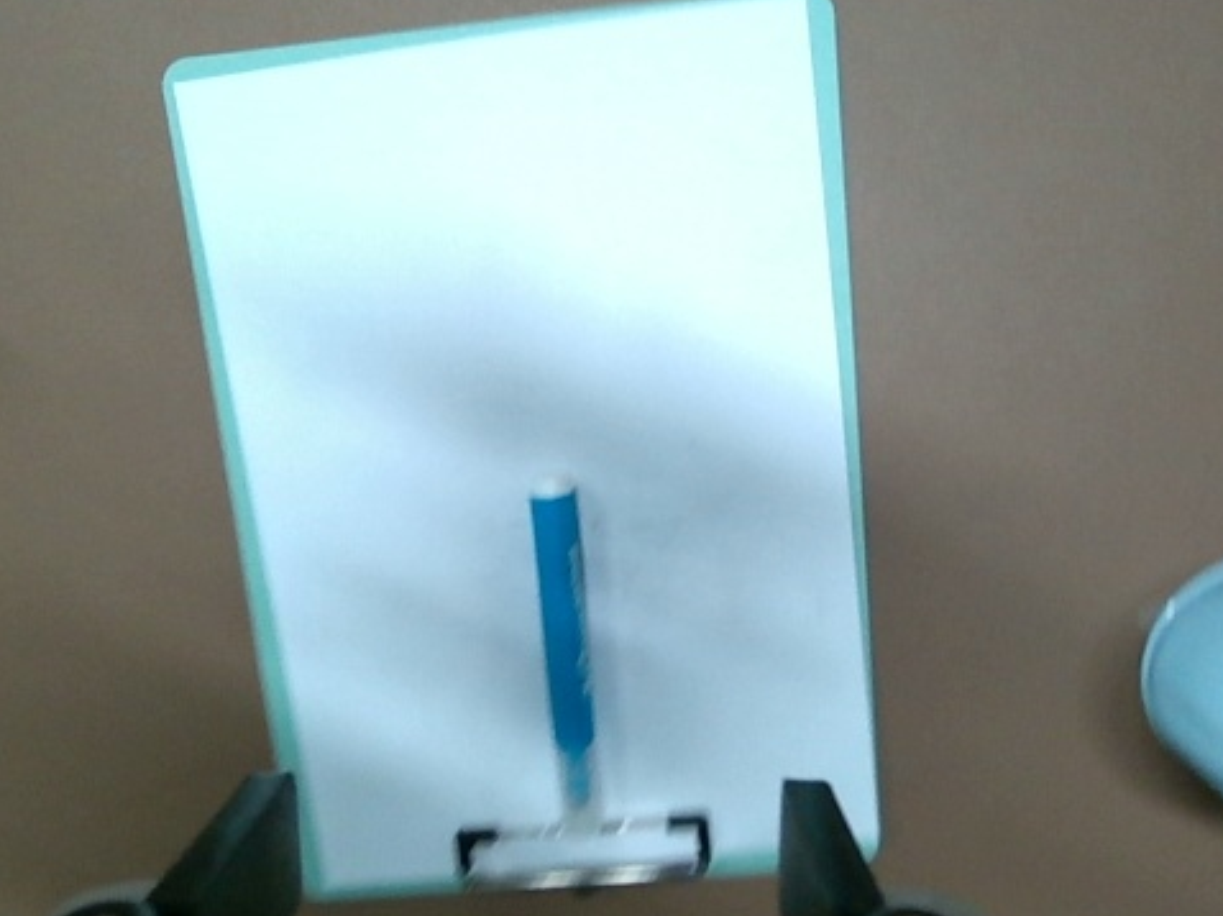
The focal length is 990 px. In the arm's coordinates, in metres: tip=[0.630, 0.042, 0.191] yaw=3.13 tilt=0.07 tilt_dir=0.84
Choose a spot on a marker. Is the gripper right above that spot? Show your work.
Marker: at (564, 648)
Spot straight below the gripper: (599, 538)
Offset right in the picture ≈ -0.013 m
Offset up in the picture ≈ -0.036 m
Picture right, in the arm's axes = (cos(yaw), sin(yaw)) = (cos(3.13), sin(3.13)) = (-1.000, 0.012)
Picture up, in the arm's axes = (-sin(yaw), cos(yaw)) = (-0.012, -1.000)
Move = offset right × picture right + offset up × picture up = -0.013 × (-1.000, 0.012) + (-0.036) × (-0.012, -1.000) = (0.013, 0.036) m
Target = tip + move = (0.630, 0.042) + (0.013, 0.036) = (0.643, 0.078) m
Length of the move = √(0.013² + 0.036²) = 0.038 m
Lined up (within 0.02 m)? 0.038 ≥ 0.02, so no
